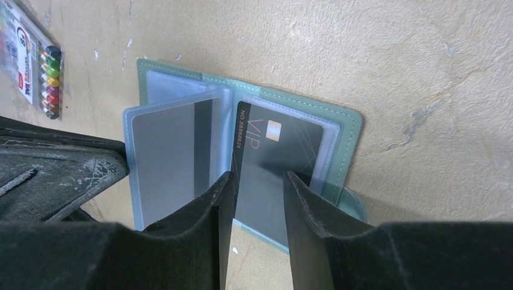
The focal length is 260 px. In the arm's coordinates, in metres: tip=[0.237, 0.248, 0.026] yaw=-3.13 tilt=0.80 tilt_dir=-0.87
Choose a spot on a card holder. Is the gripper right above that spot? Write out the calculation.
Card holder: pixel (170, 132)
Going straight down, the gripper lands at: (269, 169)
Offset right in the image ≈ -0.032 m
Offset up in the image ≈ 0.027 m
Image right, in the arm's axes = (cos(yaw), sin(yaw)) = (cos(-3.13), sin(-3.13)) = (-1.000, -0.012)
Image up, in the arm's axes = (-sin(yaw), cos(yaw)) = (0.012, -1.000)
Move = offset right × image right + offset up × image up = -0.032 × (-1.000, -0.012) + 0.027 × (0.012, -1.000) = (0.032, -0.027) m
Target = tip + move = (0.237, 0.248) + (0.032, -0.027) = (0.269, 0.221) m
Distance to move = √(0.032² + (-0.027)²) = 0.042 m
Lined up (within 0.02 m)? 0.042 ≥ 0.02, so no
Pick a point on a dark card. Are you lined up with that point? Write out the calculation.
Dark card: pixel (276, 143)
Going straight down, the gripper lands at: (269, 169)
Offset right in the image ≈ 0.004 m
Offset up in the image ≈ 0.017 m
Image right, in the arm's axes = (cos(yaw), sin(yaw)) = (cos(-3.13), sin(-3.13)) = (-1.000, -0.012)
Image up, in the arm's axes = (-sin(yaw), cos(yaw)) = (0.012, -1.000)
Move = offset right × image right + offset up × image up = 0.004 × (-1.000, -0.012) + 0.017 × (0.012, -1.000) = (-0.004, -0.017) m
Target = tip + move = (0.237, 0.248) + (-0.004, -0.017) = (0.233, 0.231) m
Distance to move = √((-0.004)² + (-0.017)²) = 0.017 m
Lined up (within 0.02 m)? 0.017 < 0.02, so yes
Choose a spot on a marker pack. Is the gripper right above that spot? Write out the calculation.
Marker pack: pixel (31, 51)
Going straight down, the gripper lands at: (269, 169)
Offset right in the image ≈ -0.284 m
Offset up in the image ≈ 0.075 m
Image right, in the arm's axes = (cos(yaw), sin(yaw)) = (cos(-3.13), sin(-3.13)) = (-1.000, -0.012)
Image up, in the arm's axes = (-sin(yaw), cos(yaw)) = (0.012, -1.000)
Move = offset right × image right + offset up × image up = -0.284 × (-1.000, -0.012) + 0.075 × (0.012, -1.000) = (0.285, -0.072) m
Target = tip + move = (0.237, 0.248) + (0.285, -0.072) = (0.522, 0.176) m
Distance to move = √(0.285² + (-0.072)²) = 0.294 m
Lined up (within 0.02 m)? 0.294 ≥ 0.02, so no
